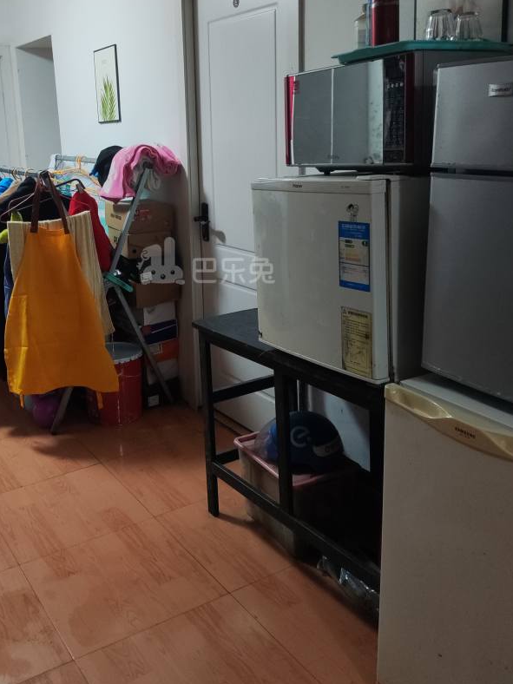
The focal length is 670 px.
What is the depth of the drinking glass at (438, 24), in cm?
162.0
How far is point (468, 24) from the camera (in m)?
1.63
